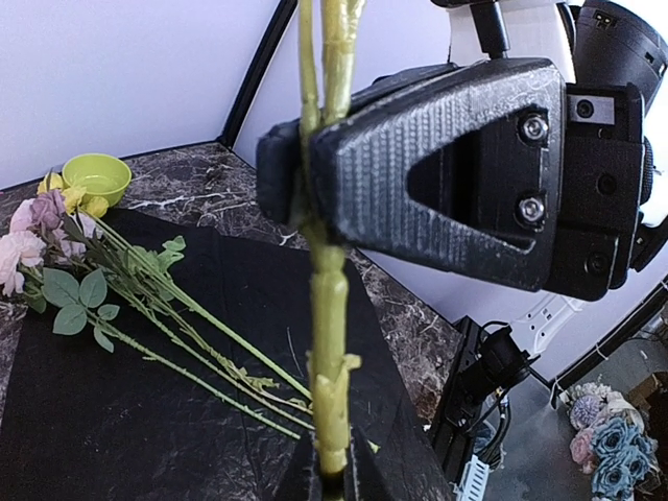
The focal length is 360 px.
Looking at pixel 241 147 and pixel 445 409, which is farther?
pixel 241 147

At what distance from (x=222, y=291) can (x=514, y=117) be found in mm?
462

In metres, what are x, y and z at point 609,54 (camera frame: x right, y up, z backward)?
(0.128, 0.089, -0.108)

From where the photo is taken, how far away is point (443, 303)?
0.776 metres

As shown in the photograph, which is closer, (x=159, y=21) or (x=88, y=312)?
(x=88, y=312)

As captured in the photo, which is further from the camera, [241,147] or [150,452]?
[241,147]

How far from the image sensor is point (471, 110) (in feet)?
0.203

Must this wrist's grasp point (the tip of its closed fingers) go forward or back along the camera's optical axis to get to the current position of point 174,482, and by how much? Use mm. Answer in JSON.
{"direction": "forward", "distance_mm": 180}

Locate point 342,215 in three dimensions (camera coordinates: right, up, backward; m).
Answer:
(0.003, 0.005, -0.053)

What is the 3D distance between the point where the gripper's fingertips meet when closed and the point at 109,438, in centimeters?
30.4

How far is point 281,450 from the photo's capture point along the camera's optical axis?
0.352 meters

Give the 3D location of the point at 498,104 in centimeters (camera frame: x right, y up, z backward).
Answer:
(3.7, 3.1, -6.5)

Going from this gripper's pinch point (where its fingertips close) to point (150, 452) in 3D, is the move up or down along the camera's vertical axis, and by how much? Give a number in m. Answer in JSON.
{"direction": "down", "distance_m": 0.141}

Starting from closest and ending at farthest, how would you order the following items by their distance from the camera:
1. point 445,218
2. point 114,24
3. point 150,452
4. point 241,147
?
point 445,218, point 150,452, point 114,24, point 241,147

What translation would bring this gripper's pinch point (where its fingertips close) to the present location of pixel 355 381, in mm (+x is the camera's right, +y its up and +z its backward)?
(40, -126, -384)

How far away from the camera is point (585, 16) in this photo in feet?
0.388

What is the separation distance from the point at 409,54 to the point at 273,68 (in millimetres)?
335

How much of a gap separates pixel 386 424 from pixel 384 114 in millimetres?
469

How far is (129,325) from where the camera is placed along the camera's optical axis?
1.231 ft

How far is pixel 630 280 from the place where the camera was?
54.4cm

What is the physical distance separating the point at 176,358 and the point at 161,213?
10.55 inches

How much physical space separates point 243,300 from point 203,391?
15.9 centimetres

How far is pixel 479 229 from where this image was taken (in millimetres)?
90

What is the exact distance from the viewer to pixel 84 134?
1.668 ft

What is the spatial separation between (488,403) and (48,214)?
71.7 cm

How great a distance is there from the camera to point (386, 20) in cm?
62.3

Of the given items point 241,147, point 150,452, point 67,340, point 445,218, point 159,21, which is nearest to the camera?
point 445,218
